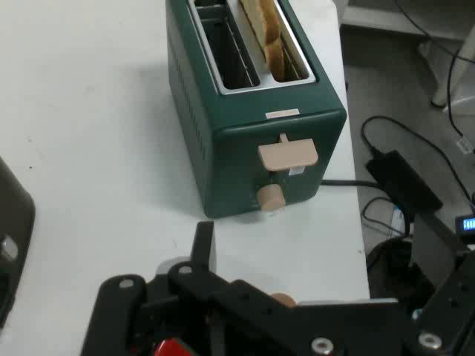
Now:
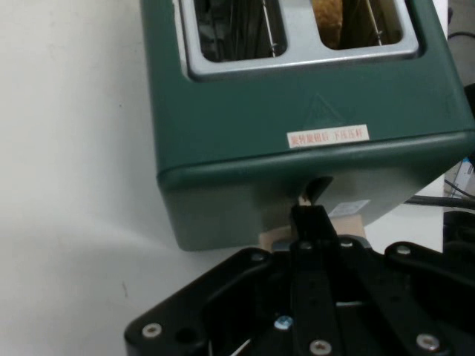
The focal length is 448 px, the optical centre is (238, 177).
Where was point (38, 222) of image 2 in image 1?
[114, 213]
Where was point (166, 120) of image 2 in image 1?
[213, 112]
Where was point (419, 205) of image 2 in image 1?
[343, 186]
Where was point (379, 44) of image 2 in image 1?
[299, 79]
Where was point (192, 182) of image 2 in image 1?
[226, 136]
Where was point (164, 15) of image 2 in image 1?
[204, 74]
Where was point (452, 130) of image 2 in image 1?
[333, 109]
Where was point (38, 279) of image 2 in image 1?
[119, 244]
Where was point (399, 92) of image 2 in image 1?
[309, 96]
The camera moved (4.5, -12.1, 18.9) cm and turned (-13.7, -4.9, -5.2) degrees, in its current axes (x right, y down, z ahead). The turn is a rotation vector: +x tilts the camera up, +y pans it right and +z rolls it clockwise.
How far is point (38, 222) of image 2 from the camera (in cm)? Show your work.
Match in image 1: (114, 213)
Lens distortion: small
Without the rotation = (114, 213) rotated by (13.7, 4.9, 5.2) degrees = (155, 96)
Parallax in y = 96 − 222 = -126 px
Pixels from centre = 96 − 177 = -81 px
Depth = (focal length × move down − pixels from centre × move ahead) ÷ parallax = (448 × (-12.1) − (-81) × 18.9) ÷ (-126) = (-5420.8 − (-1530.9)) ÷ (-126) = -3889.9 ÷ (-126) = 30.9 cm
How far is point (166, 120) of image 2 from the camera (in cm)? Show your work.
Match in image 1: (213, 112)
Lens distortion: small
Without the rotation = (213, 112) rotated by (13.7, 4.9, 5.2) degrees = (263, -4)
Parallax in y = -4 − 120 = -124 px
Pixels from centre = -4 − 177 = -181 px
Depth = (focal length × move down − pixels from centre × move ahead) ÷ parallax = (448 × (-12.1) − (-181) × 18.9) ÷ (-124) = (-5420.8 − (-3420.9)) ÷ (-124) = -1999.9 ÷ (-124) = 16.1 cm
